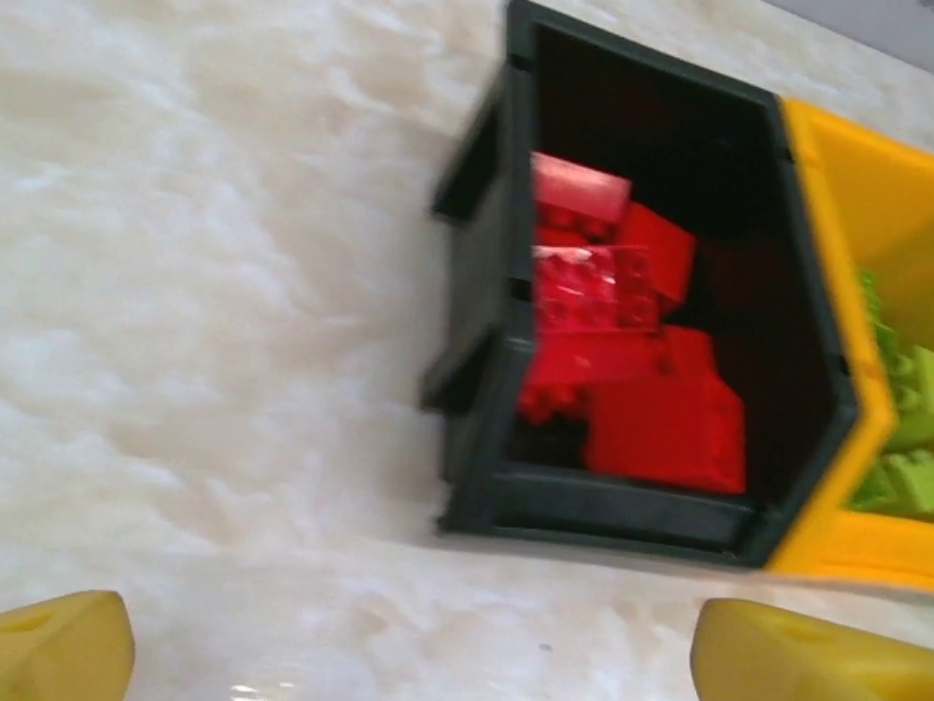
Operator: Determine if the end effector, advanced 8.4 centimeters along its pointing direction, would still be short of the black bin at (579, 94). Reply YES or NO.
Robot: YES
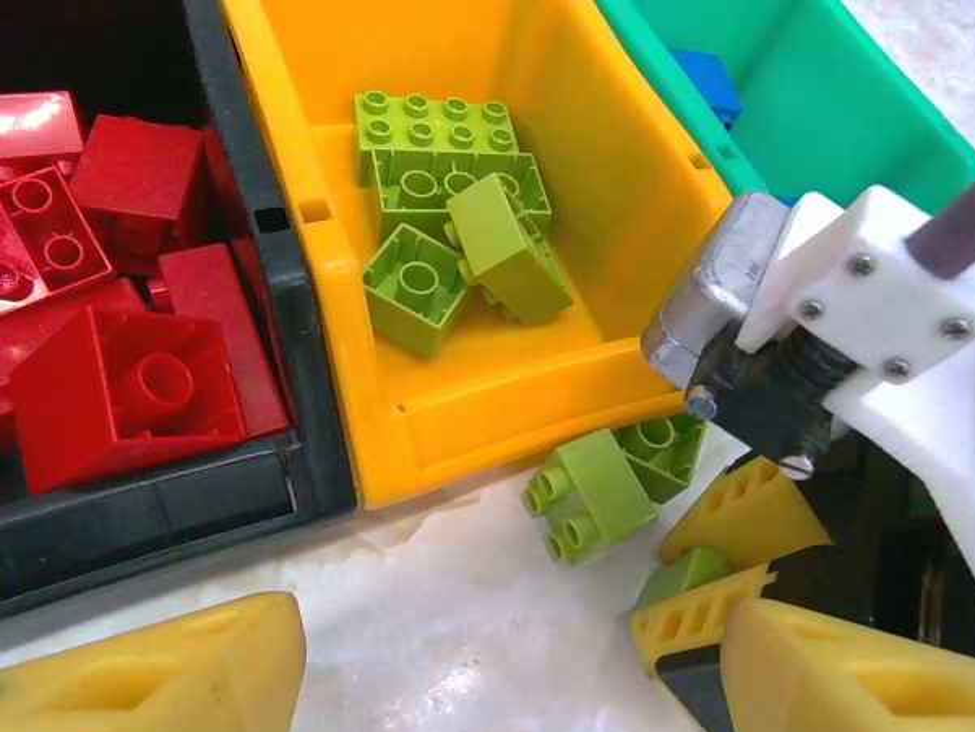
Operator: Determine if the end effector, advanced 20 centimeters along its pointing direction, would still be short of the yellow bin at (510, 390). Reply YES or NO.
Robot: NO
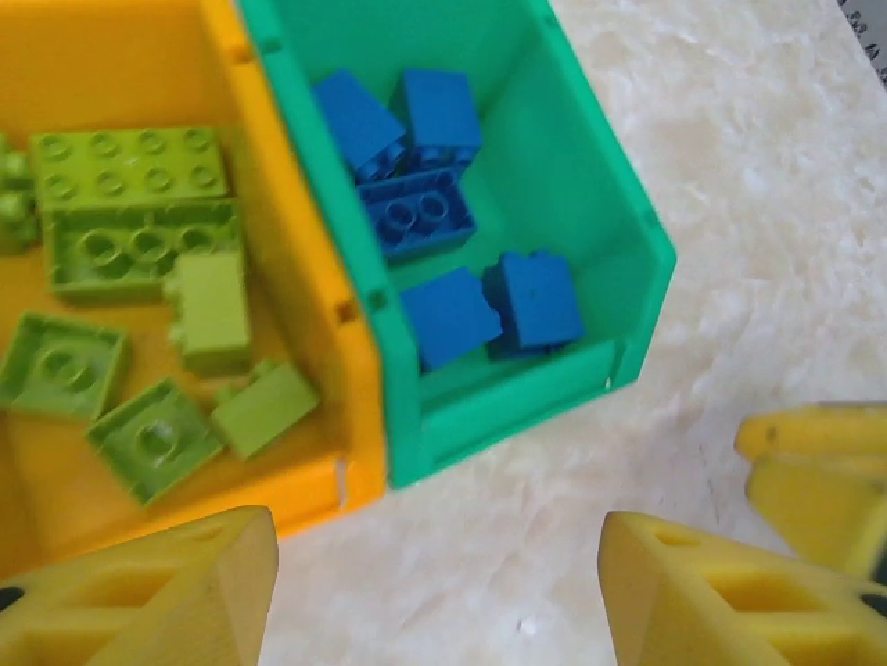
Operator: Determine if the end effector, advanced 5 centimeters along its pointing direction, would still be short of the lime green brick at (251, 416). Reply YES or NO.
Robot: YES
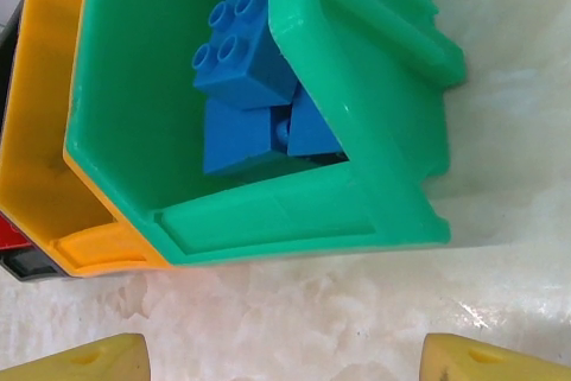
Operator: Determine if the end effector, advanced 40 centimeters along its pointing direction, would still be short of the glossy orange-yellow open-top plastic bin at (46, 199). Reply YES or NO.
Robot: NO
